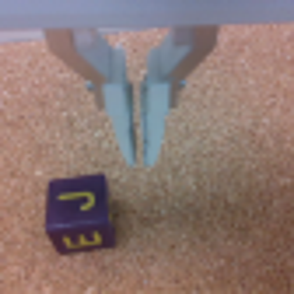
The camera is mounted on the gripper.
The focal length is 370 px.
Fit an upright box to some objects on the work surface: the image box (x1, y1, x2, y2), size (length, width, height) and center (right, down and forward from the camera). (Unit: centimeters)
- purple letter cube: [46, 175, 116, 252]; [3.6, 3.5, 3.5]; [-3.9, 4.2, 22.8] cm

